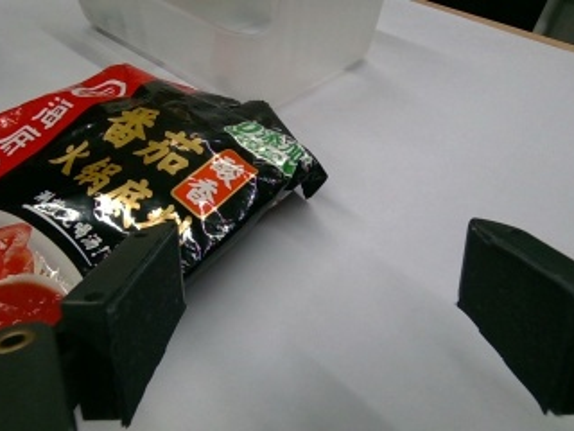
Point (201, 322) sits 14.8 cm from the camera.
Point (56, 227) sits 13.8 cm from the camera.
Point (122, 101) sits 18.2 cm from the camera.
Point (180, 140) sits 16.0 cm from the camera.
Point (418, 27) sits 34.9 cm from the camera.
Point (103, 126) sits 16.8 cm from the camera.
